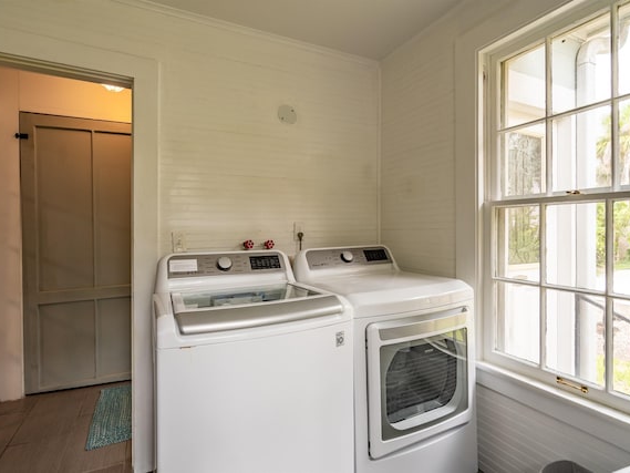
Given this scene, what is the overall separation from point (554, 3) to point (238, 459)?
2.14 m

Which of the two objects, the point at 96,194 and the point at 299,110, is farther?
the point at 96,194

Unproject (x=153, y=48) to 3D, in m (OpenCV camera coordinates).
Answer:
(-0.89, -1.04, 1.72)

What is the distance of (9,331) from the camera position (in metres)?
2.29

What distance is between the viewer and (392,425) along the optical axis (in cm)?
136

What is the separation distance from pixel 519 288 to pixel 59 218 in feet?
10.6

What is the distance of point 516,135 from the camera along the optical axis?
1600 millimetres

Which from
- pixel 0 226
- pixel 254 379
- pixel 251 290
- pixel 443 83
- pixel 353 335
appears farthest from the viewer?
pixel 0 226

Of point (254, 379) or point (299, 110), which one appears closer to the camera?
point (254, 379)

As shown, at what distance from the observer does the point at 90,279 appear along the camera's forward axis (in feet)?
8.53

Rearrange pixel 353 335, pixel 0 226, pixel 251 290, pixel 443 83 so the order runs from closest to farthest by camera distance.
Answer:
pixel 353 335, pixel 251 290, pixel 443 83, pixel 0 226

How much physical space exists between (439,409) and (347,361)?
591 millimetres

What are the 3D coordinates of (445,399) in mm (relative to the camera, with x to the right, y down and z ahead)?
(619, 774, 1523)

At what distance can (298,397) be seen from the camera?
1.15 meters

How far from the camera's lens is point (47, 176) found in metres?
2.45

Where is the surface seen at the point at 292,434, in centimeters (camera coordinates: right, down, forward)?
(-8, 72, 114)

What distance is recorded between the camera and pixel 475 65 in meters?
1.67

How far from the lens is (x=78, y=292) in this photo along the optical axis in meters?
2.54

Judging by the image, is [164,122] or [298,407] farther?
[164,122]

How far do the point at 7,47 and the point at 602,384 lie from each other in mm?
2947

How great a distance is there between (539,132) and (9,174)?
11.2 feet

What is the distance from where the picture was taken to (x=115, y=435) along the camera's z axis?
1.96 metres

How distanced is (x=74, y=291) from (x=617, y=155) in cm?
346
